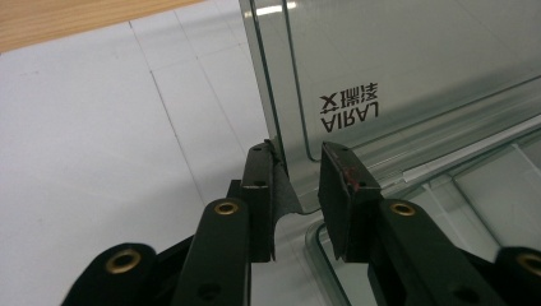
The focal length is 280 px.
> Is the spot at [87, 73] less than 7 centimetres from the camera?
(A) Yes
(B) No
B
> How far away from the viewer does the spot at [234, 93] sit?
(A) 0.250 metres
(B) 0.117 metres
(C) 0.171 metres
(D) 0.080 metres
C
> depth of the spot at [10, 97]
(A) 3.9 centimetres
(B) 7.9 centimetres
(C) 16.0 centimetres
C
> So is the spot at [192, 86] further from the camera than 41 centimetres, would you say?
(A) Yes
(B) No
B
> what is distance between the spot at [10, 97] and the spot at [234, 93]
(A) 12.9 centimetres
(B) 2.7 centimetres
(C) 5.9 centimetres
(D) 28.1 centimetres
A
